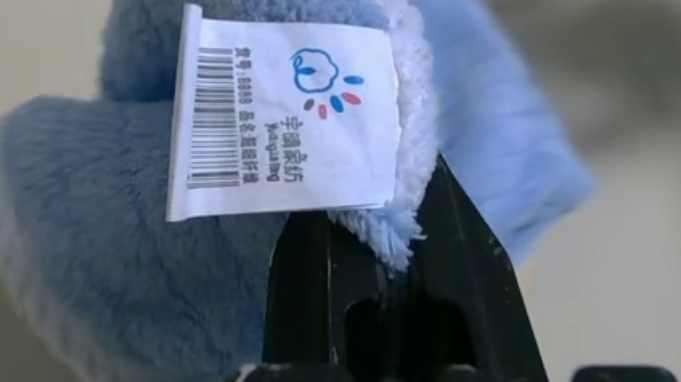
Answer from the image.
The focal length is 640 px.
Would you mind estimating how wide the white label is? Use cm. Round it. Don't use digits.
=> four centimetres
